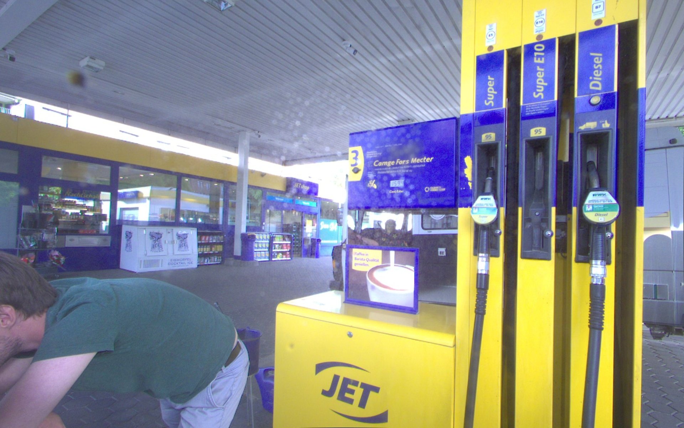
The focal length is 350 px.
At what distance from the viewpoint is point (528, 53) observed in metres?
1.09

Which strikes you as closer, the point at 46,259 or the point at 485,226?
the point at 485,226

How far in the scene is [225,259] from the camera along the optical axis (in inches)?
481

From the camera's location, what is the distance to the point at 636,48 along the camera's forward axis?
1.01m

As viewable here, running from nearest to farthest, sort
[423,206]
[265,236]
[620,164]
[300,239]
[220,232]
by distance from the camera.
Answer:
[620,164], [423,206], [220,232], [265,236], [300,239]

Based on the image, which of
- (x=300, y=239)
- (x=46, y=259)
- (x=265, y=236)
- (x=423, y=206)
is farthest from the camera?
(x=300, y=239)

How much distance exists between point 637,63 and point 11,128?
35.6ft

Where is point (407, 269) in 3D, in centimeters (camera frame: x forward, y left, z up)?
(555, -102, -74)

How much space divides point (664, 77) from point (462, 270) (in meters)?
4.29

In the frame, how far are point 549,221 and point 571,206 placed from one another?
18cm

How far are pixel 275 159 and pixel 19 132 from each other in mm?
10063

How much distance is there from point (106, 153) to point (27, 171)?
1734mm

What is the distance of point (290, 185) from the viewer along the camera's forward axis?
1536 centimetres

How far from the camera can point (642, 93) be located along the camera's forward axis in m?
1.06

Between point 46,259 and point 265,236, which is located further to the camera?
point 265,236

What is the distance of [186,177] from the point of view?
39.5ft

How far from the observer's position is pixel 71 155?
8853 millimetres

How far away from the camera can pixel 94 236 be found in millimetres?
9343

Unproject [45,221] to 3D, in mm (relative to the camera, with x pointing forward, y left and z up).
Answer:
(7618, 6479, -20)

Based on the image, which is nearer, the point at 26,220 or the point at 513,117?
the point at 513,117

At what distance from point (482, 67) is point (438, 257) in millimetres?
4453

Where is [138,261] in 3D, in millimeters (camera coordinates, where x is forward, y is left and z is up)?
(9358, 5455, -1056)

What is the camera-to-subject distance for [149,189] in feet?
50.8
